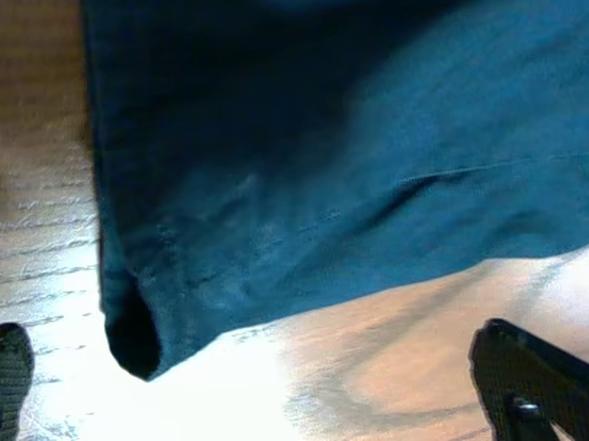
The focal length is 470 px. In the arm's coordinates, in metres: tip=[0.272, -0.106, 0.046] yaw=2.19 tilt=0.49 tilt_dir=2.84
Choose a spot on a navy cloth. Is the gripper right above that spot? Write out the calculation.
Navy cloth: at (402, 99)
Where the gripper would land: (187, 271)
Error right in the picture ≈ 0.072 m
Error up in the picture ≈ 0.051 m
Picture right, in the arm's axes = (cos(yaw), sin(yaw)) = (cos(2.19), sin(2.19)) = (-0.580, 0.814)
Picture up, in the arm's axes = (-sin(yaw), cos(yaw)) = (-0.814, -0.580)
Move = error right · picture right + error up · picture up = 0.072 · (-0.580, 0.814) + 0.051 · (-0.814, -0.580) = (-0.083, 0.029) m
Goal = tip + move = (0.272, -0.106) + (-0.083, 0.029) = (0.189, -0.077) m
Length of the move = √((-0.083)² + 0.029²) = 0.088 m
Lined up (within 0.02 m)? 0.088 ≥ 0.02, so no
